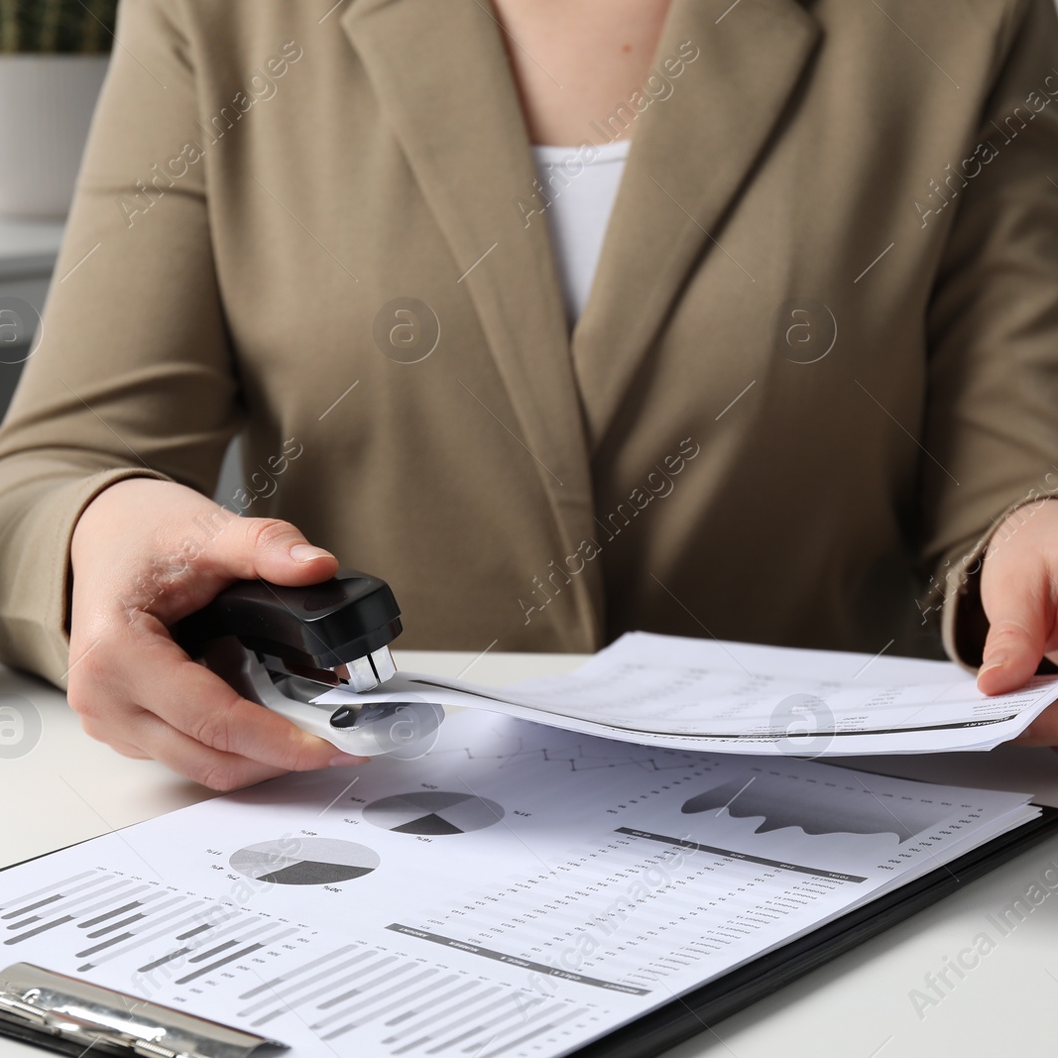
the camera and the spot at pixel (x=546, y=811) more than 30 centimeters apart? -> Yep
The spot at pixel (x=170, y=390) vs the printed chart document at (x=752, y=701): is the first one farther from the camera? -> Yep
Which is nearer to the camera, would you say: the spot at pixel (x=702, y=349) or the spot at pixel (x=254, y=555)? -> spot at pixel (x=254, y=555)
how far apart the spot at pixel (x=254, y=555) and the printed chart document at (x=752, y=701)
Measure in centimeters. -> 18.8
